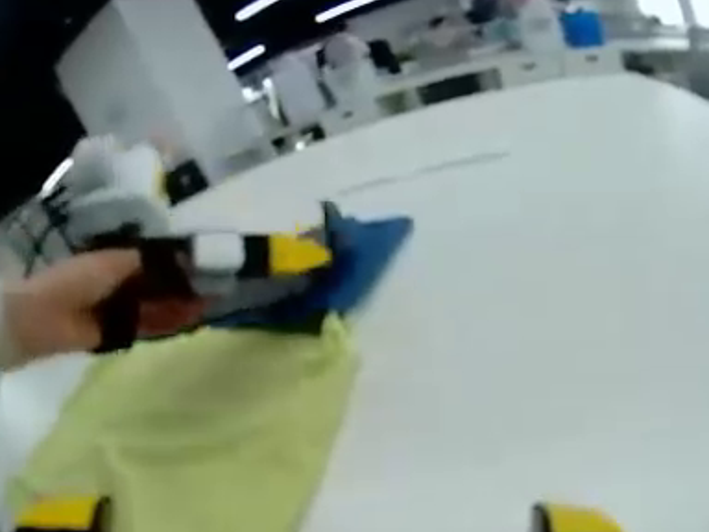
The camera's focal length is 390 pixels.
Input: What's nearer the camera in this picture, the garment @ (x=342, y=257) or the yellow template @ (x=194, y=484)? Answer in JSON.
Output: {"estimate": "yellow template"}
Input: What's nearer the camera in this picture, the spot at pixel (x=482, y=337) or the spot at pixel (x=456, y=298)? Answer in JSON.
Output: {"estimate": "spot at pixel (x=482, y=337)"}
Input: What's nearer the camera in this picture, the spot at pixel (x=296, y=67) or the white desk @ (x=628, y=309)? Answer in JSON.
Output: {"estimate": "white desk @ (x=628, y=309)"}
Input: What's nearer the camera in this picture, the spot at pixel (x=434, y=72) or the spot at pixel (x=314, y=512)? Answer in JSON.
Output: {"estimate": "spot at pixel (x=314, y=512)"}
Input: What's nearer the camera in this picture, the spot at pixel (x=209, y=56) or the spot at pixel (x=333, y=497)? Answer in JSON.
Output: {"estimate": "spot at pixel (x=333, y=497)"}
